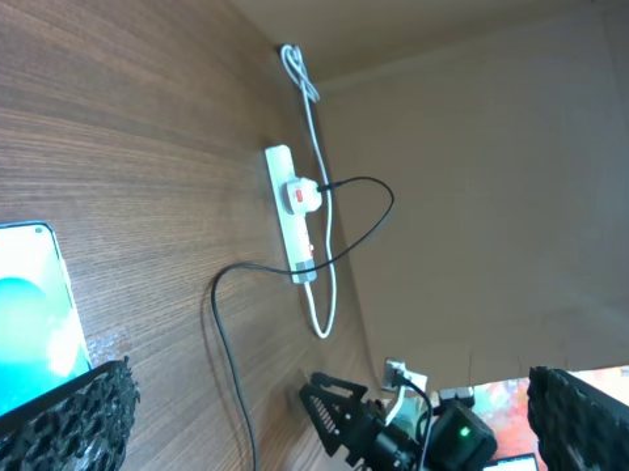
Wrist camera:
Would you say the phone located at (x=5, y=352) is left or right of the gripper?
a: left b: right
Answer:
a
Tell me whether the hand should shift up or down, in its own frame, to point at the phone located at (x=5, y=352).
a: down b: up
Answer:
a
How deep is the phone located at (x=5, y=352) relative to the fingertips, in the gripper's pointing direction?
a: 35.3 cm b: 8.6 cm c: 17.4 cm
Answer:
b
